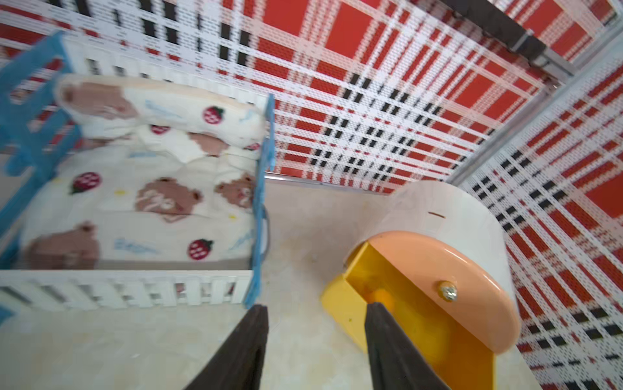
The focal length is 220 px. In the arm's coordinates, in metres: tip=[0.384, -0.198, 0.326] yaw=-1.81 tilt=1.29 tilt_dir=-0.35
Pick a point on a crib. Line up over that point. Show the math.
Crib: at (59, 49)
Going straight down, the gripper lands: below the image
Offset right in the image: about -0.322 m
Offset up in the image: about 0.294 m
Image right, in the arm's axes = (cos(yaw), sin(yaw)) = (cos(-1.81), sin(-1.81)) = (-0.237, -0.972)
Image up, in the arm's axes = (-sin(yaw), cos(yaw)) = (0.972, -0.237)
Move = offset right * image right + offset up * image up = -0.322 * (-0.237, -0.972) + 0.294 * (0.972, -0.237) = (0.362, 0.243) m
Goal = tip + move = (0.384, -0.198) + (0.362, 0.243) = (0.746, 0.045) m
Length of the move = sqrt(0.362^2 + 0.243^2) = 0.436 m
Already lined up (within 0.02 m)? 0.436 >= 0.02, so no
